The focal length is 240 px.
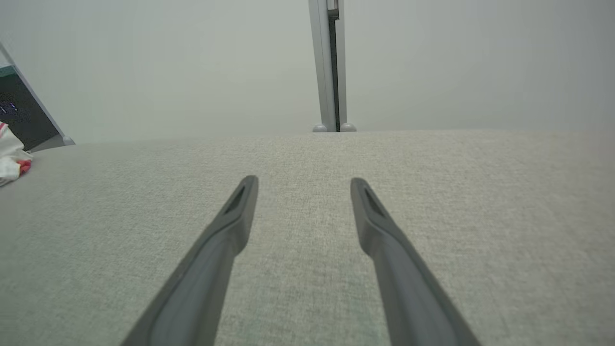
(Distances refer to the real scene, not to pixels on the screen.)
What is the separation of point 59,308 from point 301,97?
523 mm

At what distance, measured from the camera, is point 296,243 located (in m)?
0.153

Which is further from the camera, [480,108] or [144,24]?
[144,24]

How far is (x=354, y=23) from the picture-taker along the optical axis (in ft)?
1.494

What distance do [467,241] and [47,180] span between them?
459 mm

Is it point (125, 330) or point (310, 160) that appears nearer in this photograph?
point (125, 330)

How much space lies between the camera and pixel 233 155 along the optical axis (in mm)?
273

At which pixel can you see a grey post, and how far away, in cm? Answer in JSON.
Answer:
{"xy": [329, 67], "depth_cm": 52.1}

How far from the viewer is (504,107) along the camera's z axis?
483 mm

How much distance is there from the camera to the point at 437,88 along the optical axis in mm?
491

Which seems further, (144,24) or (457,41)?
(144,24)

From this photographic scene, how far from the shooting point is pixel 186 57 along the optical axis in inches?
22.30

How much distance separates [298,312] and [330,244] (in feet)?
0.145

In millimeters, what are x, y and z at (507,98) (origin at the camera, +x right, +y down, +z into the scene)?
(417, -147, 471)

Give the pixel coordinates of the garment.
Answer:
(11,159)

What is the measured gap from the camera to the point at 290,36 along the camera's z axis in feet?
1.613

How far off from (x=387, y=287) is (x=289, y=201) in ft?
0.419

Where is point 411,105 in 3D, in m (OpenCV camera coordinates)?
(0.234, -0.146, 0.522)

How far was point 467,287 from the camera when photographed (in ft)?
0.388
